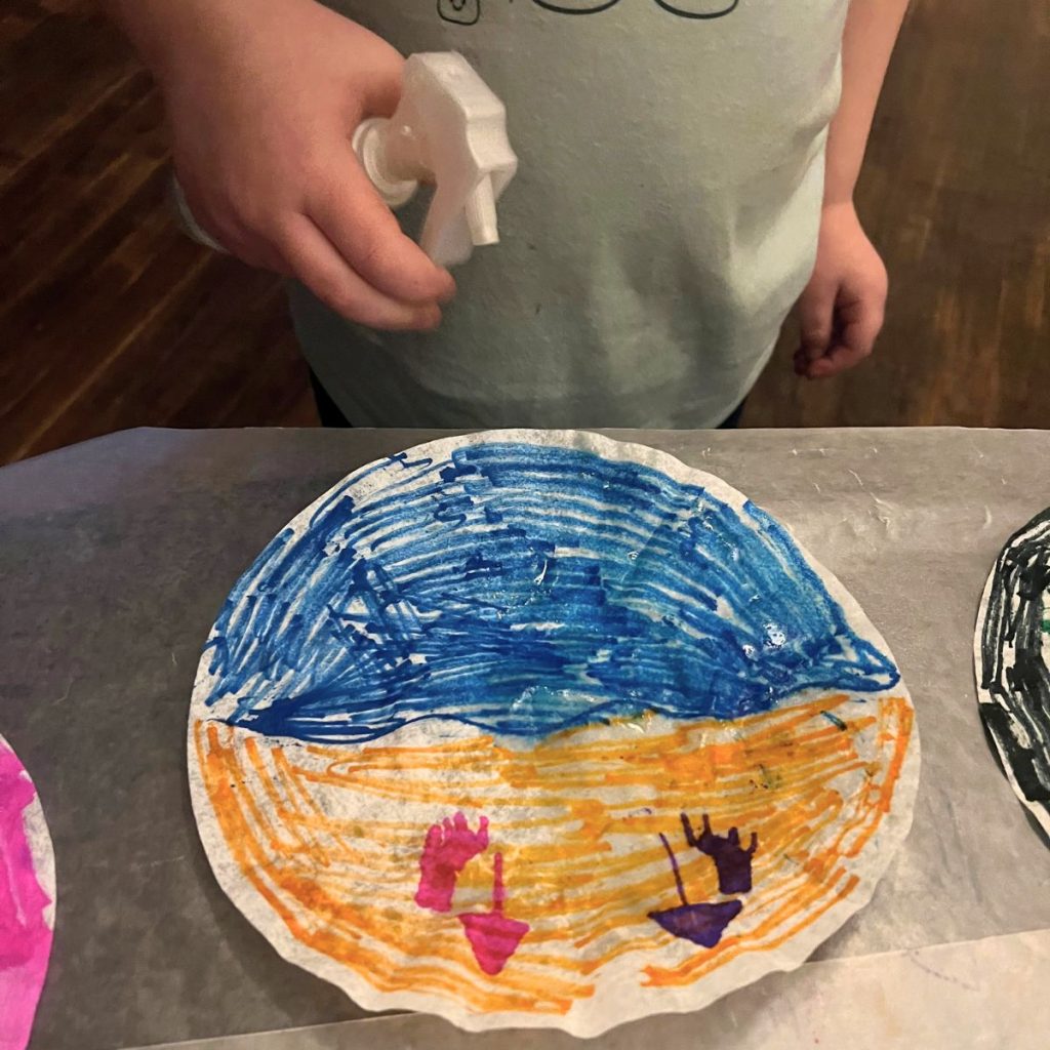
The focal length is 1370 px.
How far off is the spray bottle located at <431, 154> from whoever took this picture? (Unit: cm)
54.2
